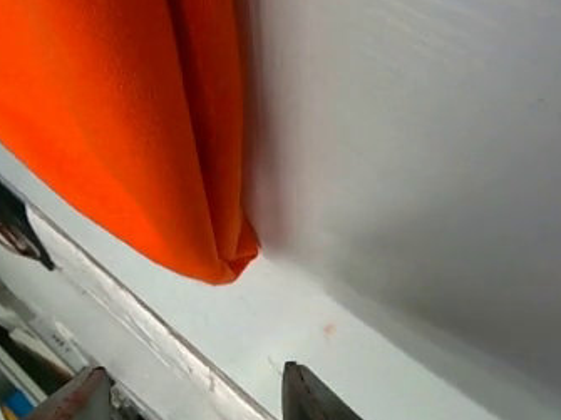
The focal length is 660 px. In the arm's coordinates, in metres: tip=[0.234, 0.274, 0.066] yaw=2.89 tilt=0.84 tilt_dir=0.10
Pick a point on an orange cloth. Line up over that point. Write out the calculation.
Orange cloth: at (69, 9)
Spot straight below the gripper: (318, 263)
Offset right in the picture ≈ -0.038 m
Offset up in the picture ≈ 0.071 m
Picture right, in the arm's axes = (cos(yaw), sin(yaw)) = (cos(2.89), sin(2.89)) = (-0.969, 0.249)
Picture up, in the arm's axes = (-sin(yaw), cos(yaw)) = (-0.249, -0.969)
Move = offset right × picture right + offset up × picture up = -0.038 × (-0.969, 0.249) + 0.071 × (-0.249, -0.969) = (0.019, -0.078) m
Goal = tip + move = (0.234, 0.274) + (0.019, -0.078) = (0.253, 0.196) m
Length of the move = √(0.019² + (-0.078)²) = 0.080 m
Lined up before moving (within 0.02 m)? 0.080 ≥ 0.02, so no
